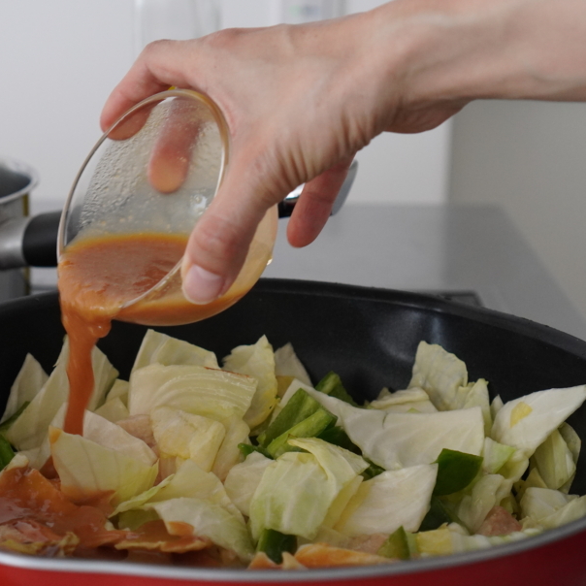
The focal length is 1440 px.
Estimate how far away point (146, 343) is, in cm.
64.7
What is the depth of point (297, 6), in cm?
117.9
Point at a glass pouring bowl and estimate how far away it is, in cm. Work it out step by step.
Position in the image: (161, 197)
Edge pixels: (146, 99), (179, 324)
Span in the image = sqrt((179 - 146)**2 + (324 - 99)**2) = 227 px
Actual span ~ 9.4 cm
Depth = focal length * actual span / span in the image = 1440 * 9.4 / 227 = 59.6 cm
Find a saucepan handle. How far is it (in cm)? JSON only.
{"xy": [45, 232], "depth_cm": 67.4}
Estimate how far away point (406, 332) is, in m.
0.633
